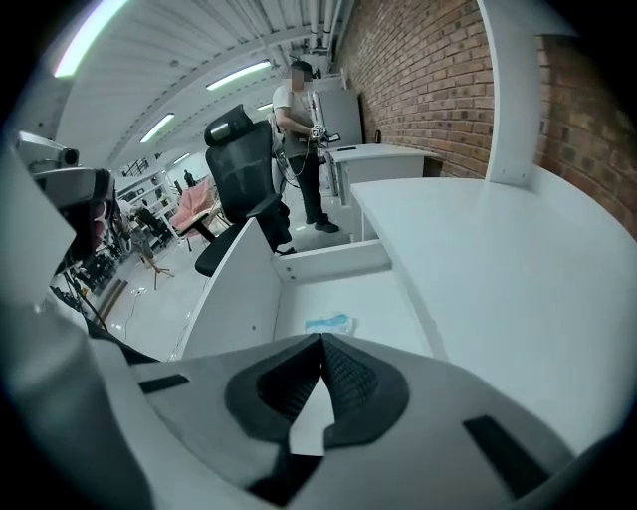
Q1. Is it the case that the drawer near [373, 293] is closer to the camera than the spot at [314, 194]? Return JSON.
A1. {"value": true}

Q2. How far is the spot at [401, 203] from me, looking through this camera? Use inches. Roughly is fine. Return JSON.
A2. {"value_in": 7}

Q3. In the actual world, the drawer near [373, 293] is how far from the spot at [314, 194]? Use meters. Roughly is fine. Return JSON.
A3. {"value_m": 1.32}

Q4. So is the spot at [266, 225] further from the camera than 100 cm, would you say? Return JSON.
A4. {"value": false}

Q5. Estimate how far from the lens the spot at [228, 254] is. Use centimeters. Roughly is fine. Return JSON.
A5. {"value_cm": 21}

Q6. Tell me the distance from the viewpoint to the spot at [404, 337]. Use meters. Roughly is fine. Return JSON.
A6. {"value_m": 0.24}

